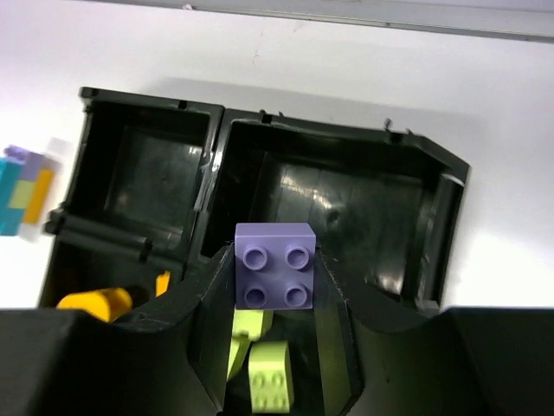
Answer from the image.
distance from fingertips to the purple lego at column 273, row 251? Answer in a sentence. It's 17mm.
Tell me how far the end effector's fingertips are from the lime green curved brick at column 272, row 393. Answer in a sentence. The lime green curved brick at column 272, row 393 is 179mm away.
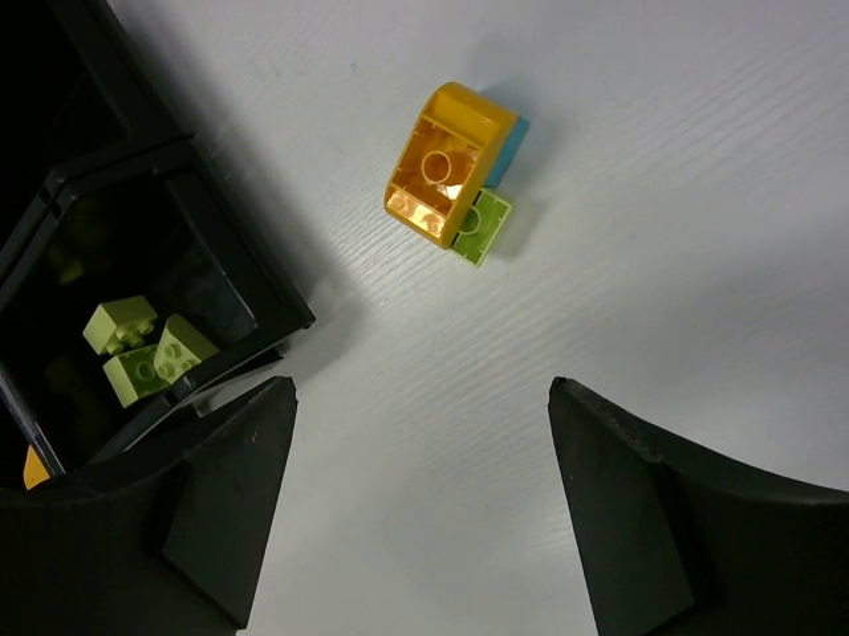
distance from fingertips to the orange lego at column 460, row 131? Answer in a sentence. It's 108mm.
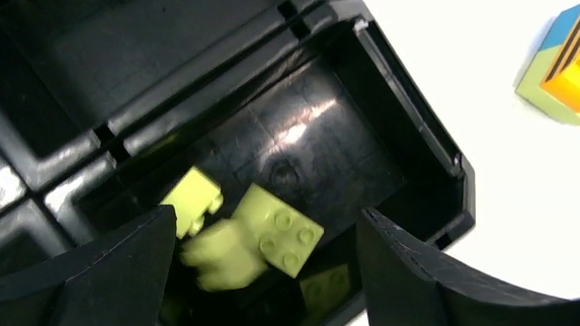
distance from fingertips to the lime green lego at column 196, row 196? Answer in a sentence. It's 62mm.
